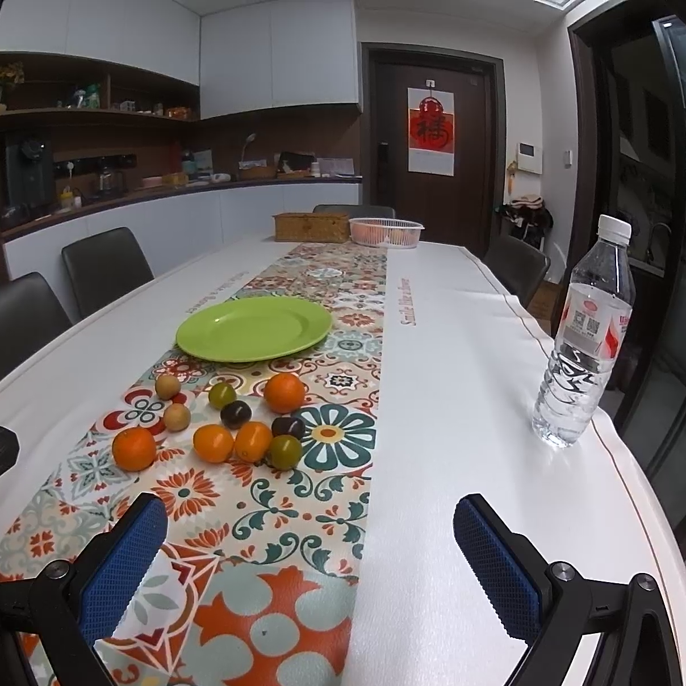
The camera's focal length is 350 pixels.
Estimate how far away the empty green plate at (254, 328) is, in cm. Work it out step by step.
True size ~ 22.0 cm
Edges: (175, 334), (332, 323)
Apparent size = sqrt((332 - 175)**2 + (334 - 323)**2) = 157 px
Depth = focal length * true size / apparent size = 350 * 22.0 / 157 = 49.0 cm
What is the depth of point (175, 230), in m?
1.59
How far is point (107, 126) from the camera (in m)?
1.28
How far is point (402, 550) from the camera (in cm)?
21.3
